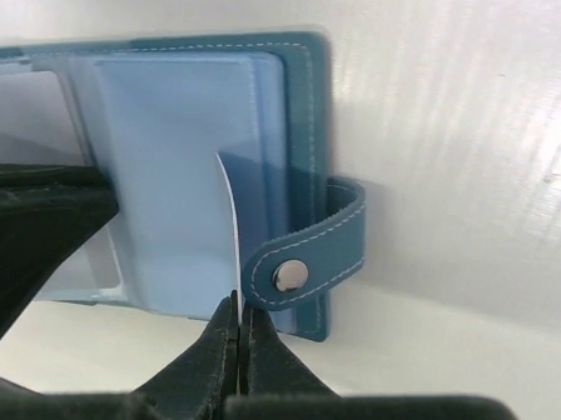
the point at (79, 61) to the point at (199, 89) dist (meters) ... 0.043
distance camera to the point at (184, 138) (meters) ... 0.152
the point at (544, 290) vs the point at (65, 160) closest ... point at (544, 290)
distance camera to the point at (460, 54) (meters) ... 0.126
camera range to the point at (535, 69) (meters) ... 0.122
range to the point at (199, 89) (meters) ... 0.144
